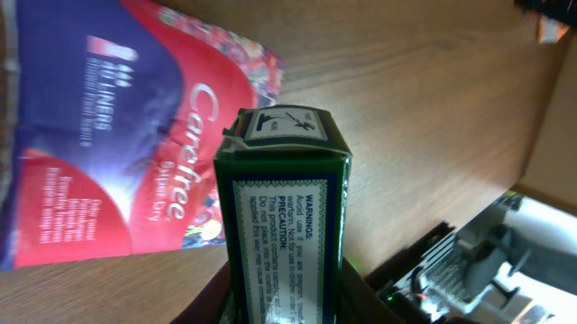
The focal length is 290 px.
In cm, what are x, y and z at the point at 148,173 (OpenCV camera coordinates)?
(-7.0, 0.5, 14.5)

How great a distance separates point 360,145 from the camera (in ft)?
1.046

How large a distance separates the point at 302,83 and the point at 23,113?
0.183 m

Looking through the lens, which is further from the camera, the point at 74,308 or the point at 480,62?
the point at 480,62

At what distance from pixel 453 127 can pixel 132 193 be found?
1.404 ft

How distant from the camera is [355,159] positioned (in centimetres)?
32.4

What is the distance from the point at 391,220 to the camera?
0.419 metres

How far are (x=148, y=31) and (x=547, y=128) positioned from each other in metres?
0.811

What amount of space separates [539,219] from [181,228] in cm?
263.0

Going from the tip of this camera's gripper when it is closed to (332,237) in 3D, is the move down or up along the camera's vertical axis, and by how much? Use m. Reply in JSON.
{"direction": "up", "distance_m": 0.017}

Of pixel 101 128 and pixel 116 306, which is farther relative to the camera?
pixel 116 306

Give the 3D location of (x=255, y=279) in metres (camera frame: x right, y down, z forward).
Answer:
(-0.008, 0.028, 0.070)

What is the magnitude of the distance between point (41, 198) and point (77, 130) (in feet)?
0.110

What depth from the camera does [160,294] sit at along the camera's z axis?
0.243 m

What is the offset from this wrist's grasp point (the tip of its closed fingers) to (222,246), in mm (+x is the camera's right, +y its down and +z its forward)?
(-59, 41, 167)

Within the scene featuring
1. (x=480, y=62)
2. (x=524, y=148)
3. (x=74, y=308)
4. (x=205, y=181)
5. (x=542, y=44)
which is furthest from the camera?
(x=524, y=148)

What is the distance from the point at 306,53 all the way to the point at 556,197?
76.1 cm

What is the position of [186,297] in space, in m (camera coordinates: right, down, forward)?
(-0.092, 0.120, 0.260)

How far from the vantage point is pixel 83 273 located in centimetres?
20.1

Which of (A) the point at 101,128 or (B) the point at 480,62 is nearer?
(A) the point at 101,128

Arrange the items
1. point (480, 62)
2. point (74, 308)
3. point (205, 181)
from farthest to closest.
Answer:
point (480, 62)
point (74, 308)
point (205, 181)

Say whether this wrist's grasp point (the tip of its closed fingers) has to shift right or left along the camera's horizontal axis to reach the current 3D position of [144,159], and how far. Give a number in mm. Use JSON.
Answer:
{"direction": "left", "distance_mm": 69}

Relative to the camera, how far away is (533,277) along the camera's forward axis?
2118 mm

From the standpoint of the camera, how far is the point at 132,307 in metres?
0.233

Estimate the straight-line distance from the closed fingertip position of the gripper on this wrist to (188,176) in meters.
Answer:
0.086

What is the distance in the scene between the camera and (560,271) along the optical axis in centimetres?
201.1

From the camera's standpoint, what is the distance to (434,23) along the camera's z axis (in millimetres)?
316
